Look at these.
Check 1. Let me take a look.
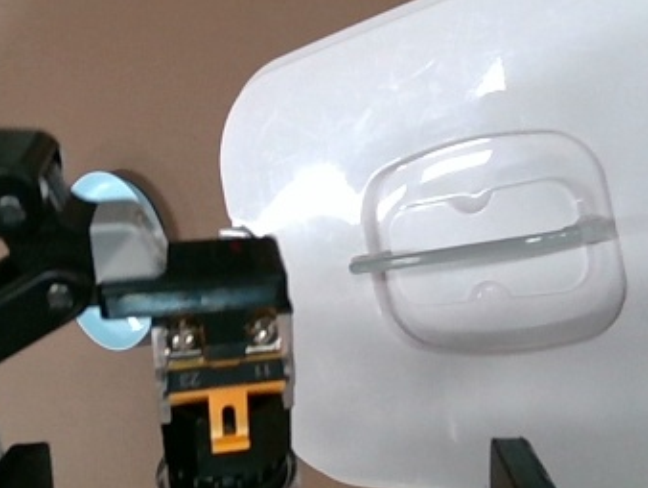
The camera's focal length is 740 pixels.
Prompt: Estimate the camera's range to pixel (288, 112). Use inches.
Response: The depth is 15.8 inches.

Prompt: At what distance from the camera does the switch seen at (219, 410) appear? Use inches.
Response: The switch seen at (219, 410) sits about 6.5 inches away.

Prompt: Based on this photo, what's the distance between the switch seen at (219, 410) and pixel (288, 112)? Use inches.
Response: 10.2 inches

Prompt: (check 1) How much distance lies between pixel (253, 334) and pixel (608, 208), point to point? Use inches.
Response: About 7.6 inches apart.

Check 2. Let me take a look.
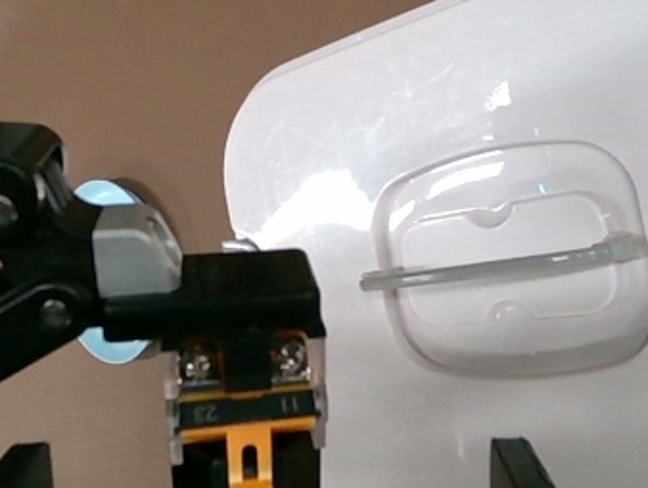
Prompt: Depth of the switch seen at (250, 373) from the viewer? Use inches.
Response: 5.9 inches.

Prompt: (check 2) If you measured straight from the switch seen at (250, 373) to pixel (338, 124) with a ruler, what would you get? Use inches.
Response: Approximately 9.2 inches.

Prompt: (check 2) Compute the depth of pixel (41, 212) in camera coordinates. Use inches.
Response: It's roughly 5.5 inches from the lens.

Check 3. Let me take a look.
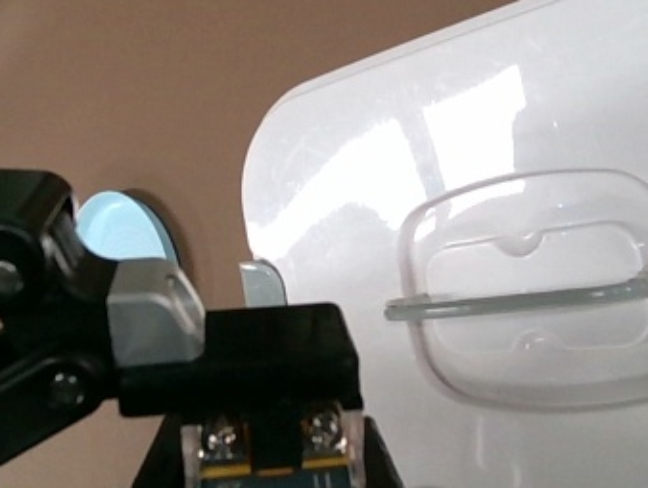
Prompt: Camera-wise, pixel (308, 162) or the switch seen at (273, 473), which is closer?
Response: The switch seen at (273, 473) is closer.

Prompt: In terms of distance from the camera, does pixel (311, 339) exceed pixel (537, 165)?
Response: no

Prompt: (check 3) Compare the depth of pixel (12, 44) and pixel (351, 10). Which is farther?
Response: Pixel (12, 44).

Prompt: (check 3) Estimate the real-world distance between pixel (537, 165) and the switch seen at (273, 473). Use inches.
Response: I'd say 8.2 inches.

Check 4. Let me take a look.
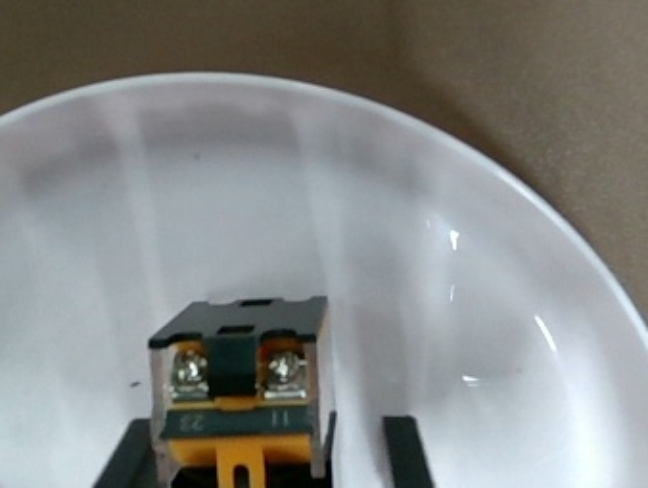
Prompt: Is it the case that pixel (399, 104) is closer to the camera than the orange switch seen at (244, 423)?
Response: no

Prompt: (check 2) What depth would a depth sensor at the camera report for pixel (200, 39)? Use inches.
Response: I'd estimate 25.6 inches.

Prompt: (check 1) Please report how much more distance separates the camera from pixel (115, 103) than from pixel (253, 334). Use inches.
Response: 23.2 inches more distance.

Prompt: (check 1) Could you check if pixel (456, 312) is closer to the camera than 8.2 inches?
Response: no

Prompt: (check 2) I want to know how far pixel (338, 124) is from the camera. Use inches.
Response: Roughly 14.5 inches from the viewpoint.

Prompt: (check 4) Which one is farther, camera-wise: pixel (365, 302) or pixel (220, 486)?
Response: Pixel (365, 302), I'd say.

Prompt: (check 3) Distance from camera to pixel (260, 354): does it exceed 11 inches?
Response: no

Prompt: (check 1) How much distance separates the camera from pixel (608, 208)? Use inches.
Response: About 11.9 inches.

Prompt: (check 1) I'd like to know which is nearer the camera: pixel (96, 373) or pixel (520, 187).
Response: Pixel (520, 187), I think.

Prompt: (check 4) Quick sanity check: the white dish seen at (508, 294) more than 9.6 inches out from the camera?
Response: no

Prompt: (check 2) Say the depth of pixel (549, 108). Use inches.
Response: Close to 11.8 inches.

